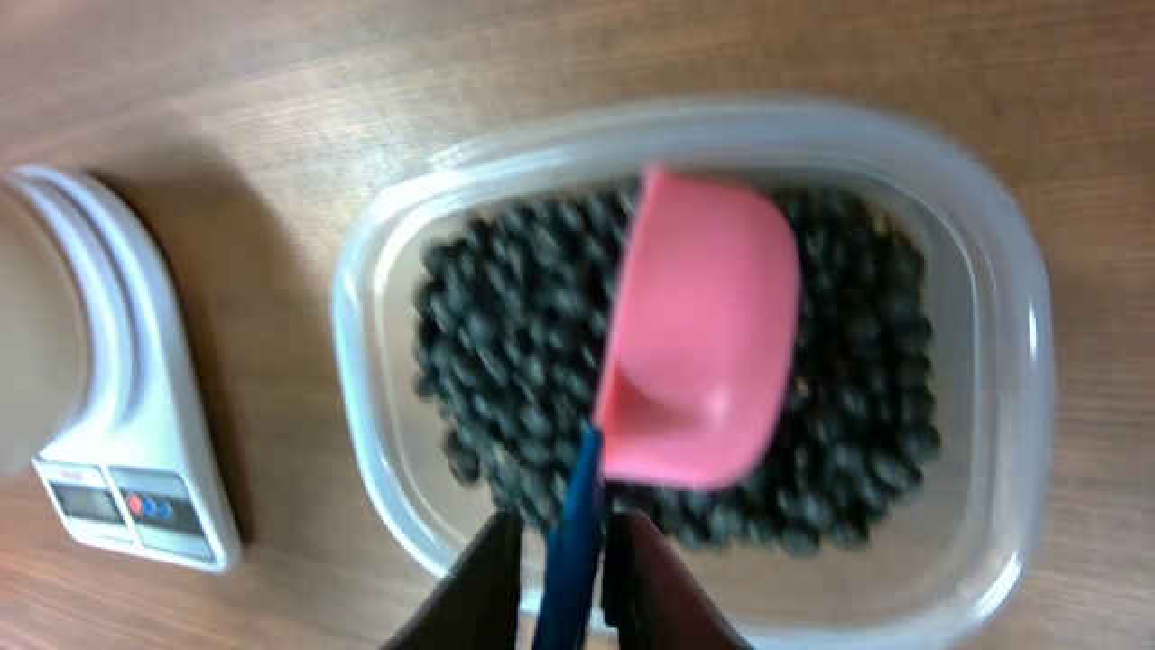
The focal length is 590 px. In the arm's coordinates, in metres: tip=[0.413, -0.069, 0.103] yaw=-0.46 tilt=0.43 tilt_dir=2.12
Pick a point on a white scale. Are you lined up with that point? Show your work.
White scale: pixel (127, 468)
Where the gripper would land: (627, 458)
Error right in the image ≈ -0.299 m
Error up in the image ≈ -0.088 m
Image right, in the arm's axes = (cos(yaw), sin(yaw)) = (cos(-0.46), sin(-0.46)) = (0.896, -0.444)
Image up, in the arm's axes = (-sin(yaw), cos(yaw)) = (0.444, 0.896)
Move = error right * image right + error up * image up = -0.299 * (0.896, -0.444) + (-0.088) * (0.444, 0.896) = (-0.307, 0.054) m
Goal = tip + move = (0.413, -0.069) + (-0.307, 0.054) = (0.106, -0.015) m
Length of the move = sqrt((-0.307)^2 + 0.054^2) = 0.312 m
Lined up (within 0.02 m)? 0.312 >= 0.02, so no
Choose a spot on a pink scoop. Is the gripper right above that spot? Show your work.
Pink scoop: pixel (699, 349)
Where the gripper would land: (627, 458)
Error right in the image ≈ 0.014 m
Error up in the image ≈ 0.024 m
Image right, in the arm's axes = (cos(yaw), sin(yaw)) = (cos(-0.46), sin(-0.46)) = (0.896, -0.444)
Image up, in the arm's axes = (-sin(yaw), cos(yaw)) = (0.444, 0.896)
Move = error right * image right + error up * image up = 0.014 * (0.896, -0.444) + 0.024 * (0.444, 0.896) = (0.023, 0.015) m
Goal = tip + move = (0.413, -0.069) + (0.023, 0.015) = (0.436, -0.054) m
Length of the move = sqrt(0.023^2 + 0.015^2) = 0.027 m
Lined up (within 0.02 m)? 0.027 >= 0.02, so no
